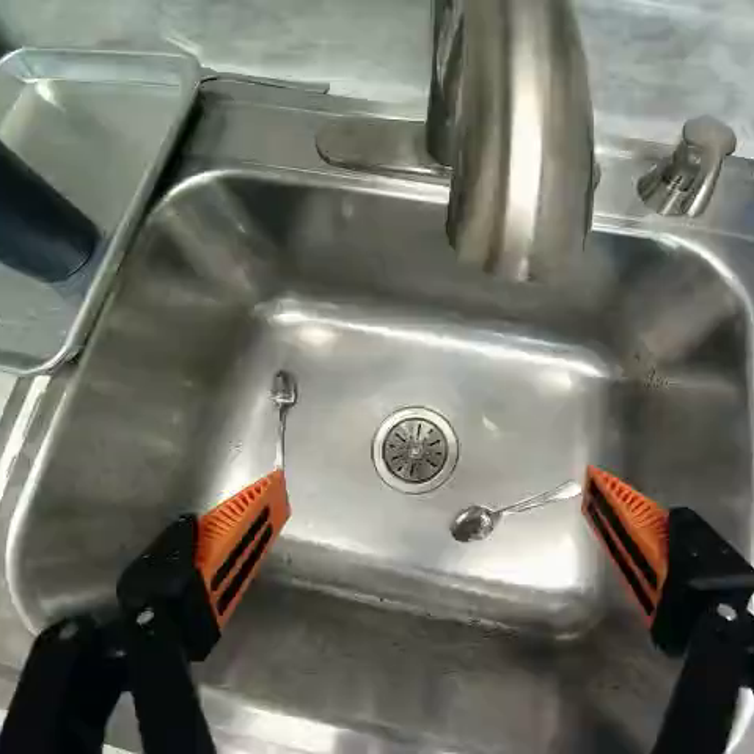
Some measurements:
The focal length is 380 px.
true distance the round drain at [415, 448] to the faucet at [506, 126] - 41.8 cm
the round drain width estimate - 11.2 cm
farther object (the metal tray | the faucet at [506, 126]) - The metal tray
